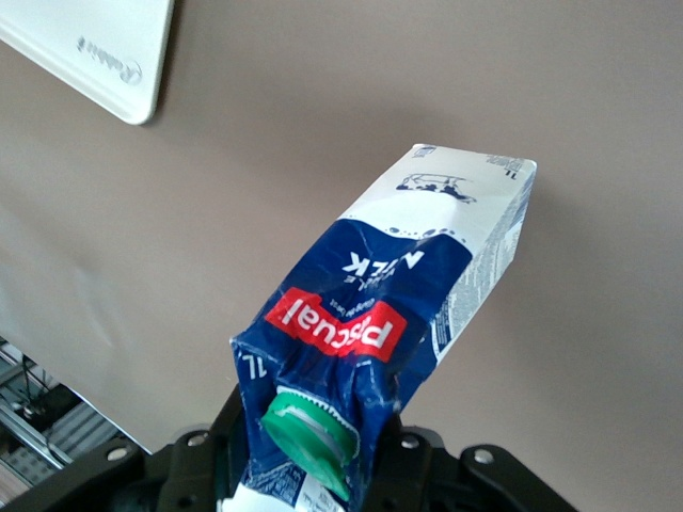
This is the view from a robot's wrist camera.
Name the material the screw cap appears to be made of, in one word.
Plastic
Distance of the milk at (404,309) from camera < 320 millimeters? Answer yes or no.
yes
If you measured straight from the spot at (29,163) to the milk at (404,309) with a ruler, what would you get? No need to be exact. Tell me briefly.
The distance of the spot at (29,163) from the milk at (404,309) is about 642 millimeters.
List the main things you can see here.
Milk carton, black gripper, white plastic object, metal framework
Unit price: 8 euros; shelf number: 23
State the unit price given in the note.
The unit price is 8 euros.
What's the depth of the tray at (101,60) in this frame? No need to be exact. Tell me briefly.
In this image, the depth of the tray at (101,60) is roughly 442 millimeters.
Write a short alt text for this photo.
A carton with a screw cap is held upside down in a black gripper above a plain, light brown surface.
